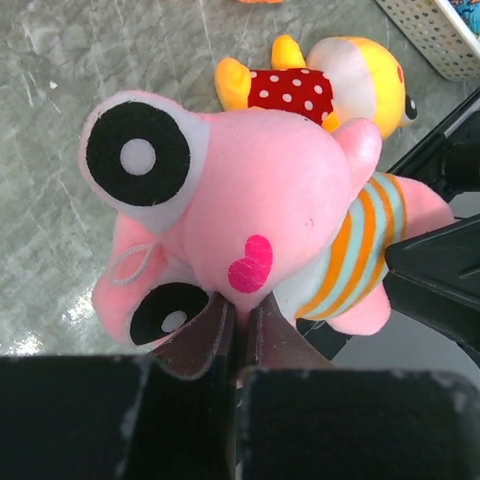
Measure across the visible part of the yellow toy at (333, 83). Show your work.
True size ≈ 17.7 cm
Endpoints: (216, 70), (405, 91)
Apparent size = sqrt((405 - 216)^2 + (91 - 70)^2) = 190 px
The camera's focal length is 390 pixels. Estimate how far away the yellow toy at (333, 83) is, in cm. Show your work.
Distance = focal length * true size / apparent size = 390 * 17.7 / 190 = 36.3 cm
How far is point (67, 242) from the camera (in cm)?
32.0
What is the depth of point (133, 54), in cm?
32.7
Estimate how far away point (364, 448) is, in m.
0.029
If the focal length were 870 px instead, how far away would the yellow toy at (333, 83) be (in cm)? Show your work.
Distance = focal length * true size / apparent size = 870 * 17.7 / 190 = 81.0 cm
